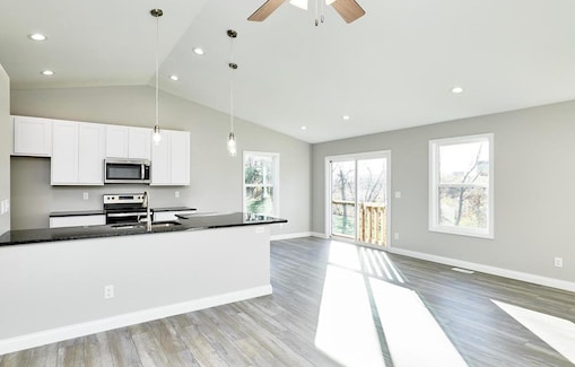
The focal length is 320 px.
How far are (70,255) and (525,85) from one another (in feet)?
17.0

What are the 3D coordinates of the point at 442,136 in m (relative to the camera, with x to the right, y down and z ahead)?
(2.58, -0.80, 5.48)

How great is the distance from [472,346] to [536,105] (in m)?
3.48

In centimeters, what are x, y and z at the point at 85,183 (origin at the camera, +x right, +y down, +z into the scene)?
(-314, 0, 478)

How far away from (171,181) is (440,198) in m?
4.68

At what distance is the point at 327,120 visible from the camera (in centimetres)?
610

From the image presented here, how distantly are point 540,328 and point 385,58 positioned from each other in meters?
3.10

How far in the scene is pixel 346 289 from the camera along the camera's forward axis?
3990mm

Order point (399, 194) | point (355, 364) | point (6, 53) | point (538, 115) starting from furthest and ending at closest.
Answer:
point (399, 194), point (538, 115), point (6, 53), point (355, 364)

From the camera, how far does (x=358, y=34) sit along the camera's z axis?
336cm

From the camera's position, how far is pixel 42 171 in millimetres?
4685

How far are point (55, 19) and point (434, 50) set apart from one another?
3.72 metres

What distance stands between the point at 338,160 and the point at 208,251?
15.3 feet

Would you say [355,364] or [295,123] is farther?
[295,123]

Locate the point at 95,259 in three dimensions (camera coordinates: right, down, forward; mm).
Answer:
(-1730, 680, 2772)

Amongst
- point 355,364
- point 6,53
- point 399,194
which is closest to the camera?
point 355,364

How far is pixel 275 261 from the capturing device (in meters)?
5.36

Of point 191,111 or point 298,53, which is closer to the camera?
point 298,53

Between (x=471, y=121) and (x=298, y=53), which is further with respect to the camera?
(x=471, y=121)

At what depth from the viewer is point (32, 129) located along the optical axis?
4394 mm

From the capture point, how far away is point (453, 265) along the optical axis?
524cm

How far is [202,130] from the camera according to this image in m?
6.27

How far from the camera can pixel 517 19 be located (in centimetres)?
282
